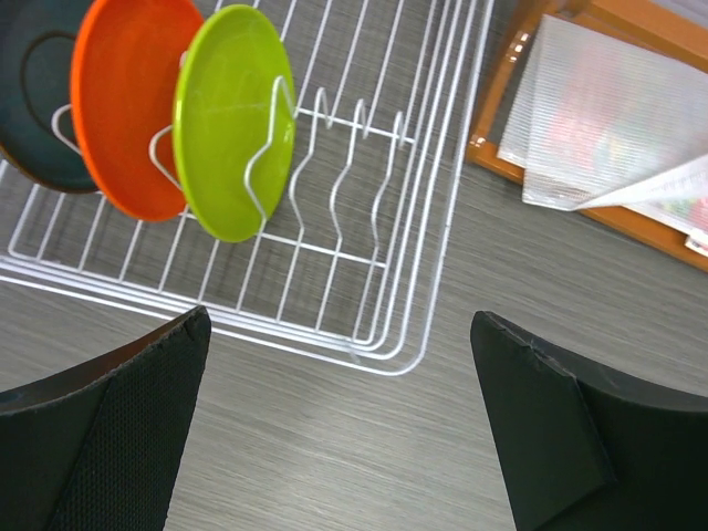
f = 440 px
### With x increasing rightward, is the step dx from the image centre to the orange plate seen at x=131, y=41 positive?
no

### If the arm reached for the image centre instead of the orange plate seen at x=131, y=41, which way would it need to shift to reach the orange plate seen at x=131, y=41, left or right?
left

